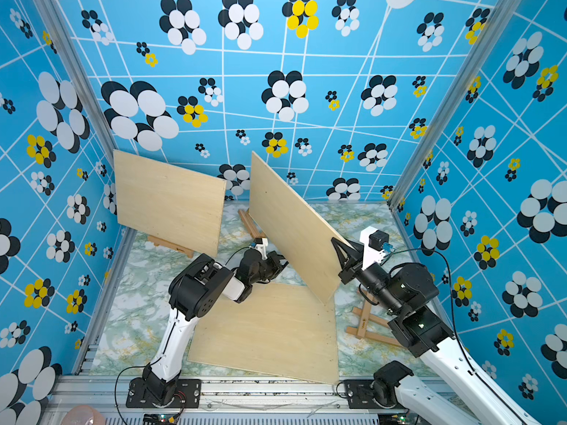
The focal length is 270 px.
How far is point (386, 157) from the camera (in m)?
1.091
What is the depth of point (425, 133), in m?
0.993
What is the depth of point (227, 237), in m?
1.105
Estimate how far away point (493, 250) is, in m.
0.763
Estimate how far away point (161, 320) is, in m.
0.894
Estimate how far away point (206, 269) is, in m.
0.655
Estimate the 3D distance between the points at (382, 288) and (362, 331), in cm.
31.4
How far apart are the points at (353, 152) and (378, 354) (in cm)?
73.7
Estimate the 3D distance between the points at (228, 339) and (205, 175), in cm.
52.5
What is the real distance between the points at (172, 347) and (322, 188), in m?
0.901
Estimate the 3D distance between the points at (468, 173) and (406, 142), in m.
0.251
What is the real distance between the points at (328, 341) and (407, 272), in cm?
43.8
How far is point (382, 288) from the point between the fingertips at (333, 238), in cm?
15.4
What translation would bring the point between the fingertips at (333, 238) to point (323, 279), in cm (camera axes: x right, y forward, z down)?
0.4, 10.0, 12.0
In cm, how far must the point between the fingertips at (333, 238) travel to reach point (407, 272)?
19.0
